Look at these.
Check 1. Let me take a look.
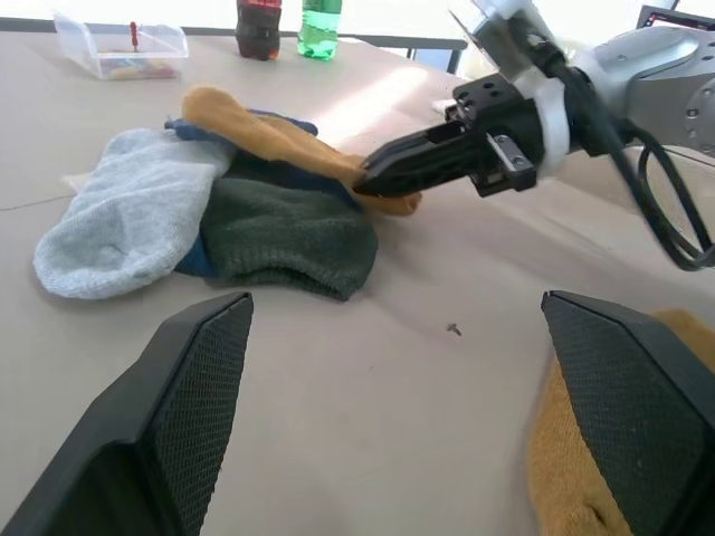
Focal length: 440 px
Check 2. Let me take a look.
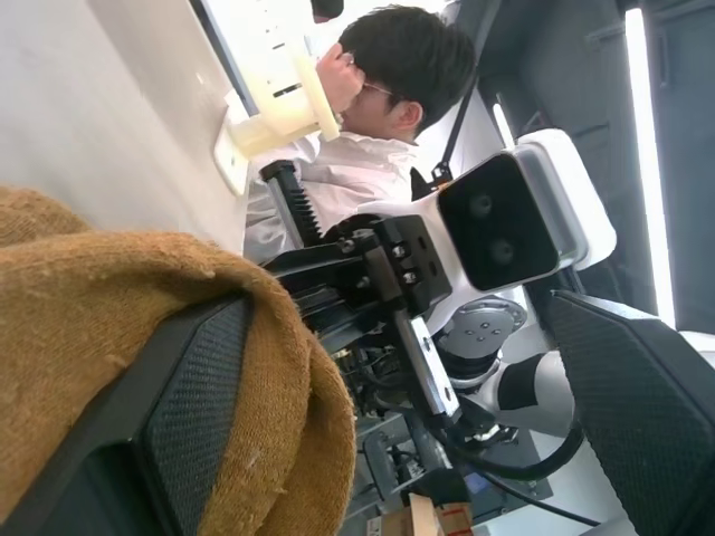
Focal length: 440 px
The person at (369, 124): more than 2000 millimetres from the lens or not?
No
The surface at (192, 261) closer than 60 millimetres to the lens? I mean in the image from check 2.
No
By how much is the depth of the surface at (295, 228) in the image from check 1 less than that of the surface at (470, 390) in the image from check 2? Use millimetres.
83 millimetres
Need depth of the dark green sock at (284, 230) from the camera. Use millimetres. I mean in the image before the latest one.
Approximately 232 millimetres
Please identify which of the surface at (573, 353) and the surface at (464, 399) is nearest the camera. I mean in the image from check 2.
The surface at (573, 353)
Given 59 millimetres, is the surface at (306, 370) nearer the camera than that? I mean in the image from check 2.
No
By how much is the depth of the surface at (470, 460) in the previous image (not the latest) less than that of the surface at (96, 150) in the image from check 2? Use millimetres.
31 millimetres
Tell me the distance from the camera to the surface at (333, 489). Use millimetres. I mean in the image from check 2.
Approximately 97 millimetres
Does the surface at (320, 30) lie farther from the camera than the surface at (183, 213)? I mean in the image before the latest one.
Yes
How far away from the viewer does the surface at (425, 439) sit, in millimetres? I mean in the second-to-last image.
Approximately 167 millimetres
